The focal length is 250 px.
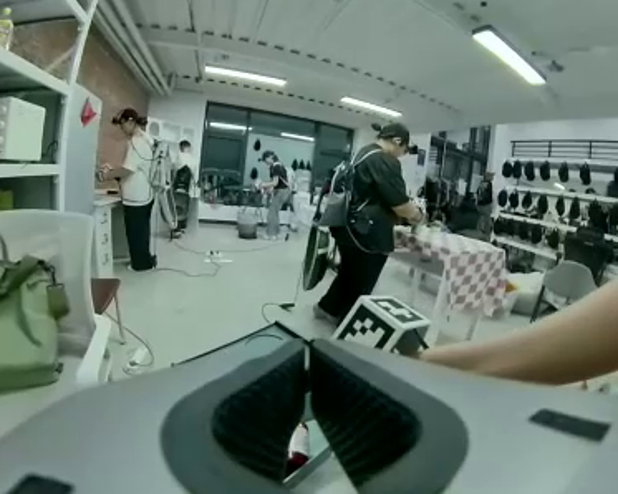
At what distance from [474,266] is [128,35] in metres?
3.840

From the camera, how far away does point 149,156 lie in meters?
1.961

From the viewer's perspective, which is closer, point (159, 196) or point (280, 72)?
point (159, 196)

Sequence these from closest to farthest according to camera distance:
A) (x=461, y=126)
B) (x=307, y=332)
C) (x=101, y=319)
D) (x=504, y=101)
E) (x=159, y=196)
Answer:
(x=101, y=319), (x=307, y=332), (x=159, y=196), (x=504, y=101), (x=461, y=126)

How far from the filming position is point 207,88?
12.715 ft

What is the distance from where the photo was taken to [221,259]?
288.2 centimetres

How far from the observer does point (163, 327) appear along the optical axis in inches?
59.93

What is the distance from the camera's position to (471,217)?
3.857 meters

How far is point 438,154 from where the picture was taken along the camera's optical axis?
4.146 metres

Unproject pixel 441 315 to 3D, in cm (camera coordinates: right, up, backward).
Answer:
(78.1, -42.0, -137.7)

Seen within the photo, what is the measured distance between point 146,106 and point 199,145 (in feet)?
4.061

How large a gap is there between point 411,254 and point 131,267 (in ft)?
8.316

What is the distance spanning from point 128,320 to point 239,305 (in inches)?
32.76

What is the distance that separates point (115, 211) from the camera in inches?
81.75

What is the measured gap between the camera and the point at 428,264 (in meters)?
1.604

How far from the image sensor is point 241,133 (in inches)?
169.56

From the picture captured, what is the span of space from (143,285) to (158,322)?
60.4 centimetres

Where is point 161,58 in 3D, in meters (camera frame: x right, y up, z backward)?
(-2.337, 2.906, -2.926)

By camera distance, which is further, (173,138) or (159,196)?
(173,138)

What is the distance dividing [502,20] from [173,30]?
3.698m

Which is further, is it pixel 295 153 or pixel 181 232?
pixel 295 153

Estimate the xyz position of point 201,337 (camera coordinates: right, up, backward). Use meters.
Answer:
(-0.692, -0.597, -1.521)

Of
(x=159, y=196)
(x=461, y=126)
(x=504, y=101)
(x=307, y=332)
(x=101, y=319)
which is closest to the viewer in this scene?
(x=101, y=319)
